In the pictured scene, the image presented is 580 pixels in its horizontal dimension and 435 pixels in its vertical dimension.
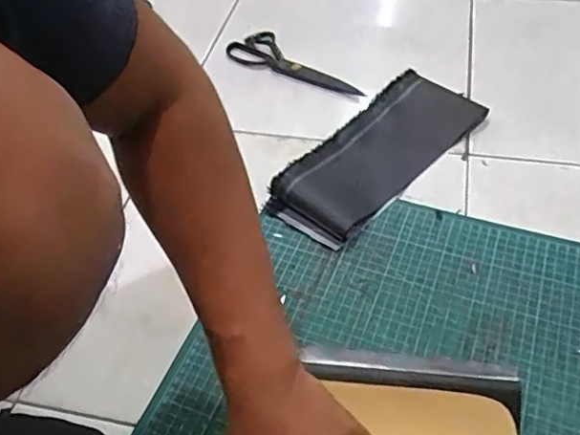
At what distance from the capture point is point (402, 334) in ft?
1.793

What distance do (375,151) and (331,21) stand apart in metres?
0.522

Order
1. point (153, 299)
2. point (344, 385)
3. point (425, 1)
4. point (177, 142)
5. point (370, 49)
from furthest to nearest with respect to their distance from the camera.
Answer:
point (370, 49)
point (425, 1)
point (153, 299)
point (344, 385)
point (177, 142)

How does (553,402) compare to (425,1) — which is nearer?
(553,402)

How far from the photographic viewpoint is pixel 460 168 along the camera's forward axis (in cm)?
68.8

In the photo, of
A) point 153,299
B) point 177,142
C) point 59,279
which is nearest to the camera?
point 59,279

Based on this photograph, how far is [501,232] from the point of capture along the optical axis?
2.032ft

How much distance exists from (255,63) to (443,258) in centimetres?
44.3

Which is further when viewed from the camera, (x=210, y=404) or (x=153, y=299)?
(x=153, y=299)

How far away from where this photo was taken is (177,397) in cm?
51.8

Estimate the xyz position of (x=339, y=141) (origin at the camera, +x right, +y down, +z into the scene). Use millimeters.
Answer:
(61, -94, 688)

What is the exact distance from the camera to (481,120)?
28.87 inches

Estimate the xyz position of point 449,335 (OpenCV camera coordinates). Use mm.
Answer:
(155, 114, 543)

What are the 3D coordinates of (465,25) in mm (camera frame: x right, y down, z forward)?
(295, -323, 940)

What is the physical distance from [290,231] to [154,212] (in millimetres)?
267

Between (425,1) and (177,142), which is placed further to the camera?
(425,1)

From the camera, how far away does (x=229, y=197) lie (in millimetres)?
377

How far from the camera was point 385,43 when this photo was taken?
3.456ft

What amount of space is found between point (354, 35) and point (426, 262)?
64.9 centimetres

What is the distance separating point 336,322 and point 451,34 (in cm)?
60.4

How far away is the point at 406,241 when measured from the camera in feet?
2.026

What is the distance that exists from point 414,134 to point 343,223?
188mm

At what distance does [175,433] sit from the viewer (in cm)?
49.8
